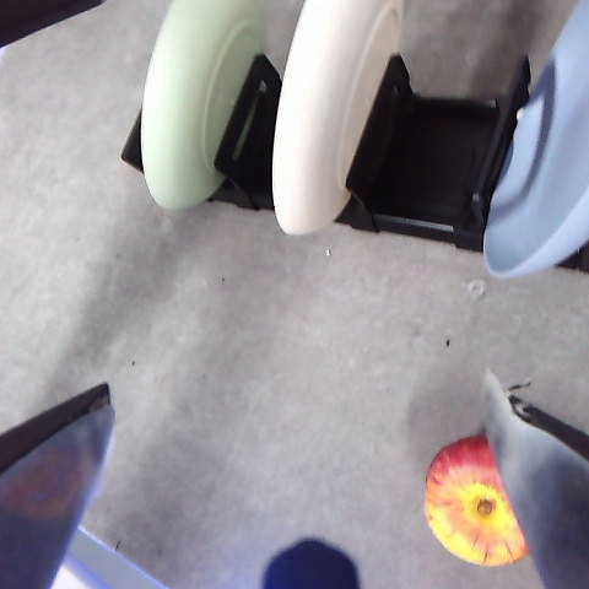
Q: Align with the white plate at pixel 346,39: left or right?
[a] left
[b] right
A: b
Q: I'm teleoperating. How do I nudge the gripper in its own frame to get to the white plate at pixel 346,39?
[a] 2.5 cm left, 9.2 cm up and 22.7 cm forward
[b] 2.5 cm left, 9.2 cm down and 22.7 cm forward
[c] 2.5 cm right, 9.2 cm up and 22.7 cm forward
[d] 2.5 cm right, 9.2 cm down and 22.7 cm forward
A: c
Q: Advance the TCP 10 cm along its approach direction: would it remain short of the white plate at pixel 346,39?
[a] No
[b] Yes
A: b
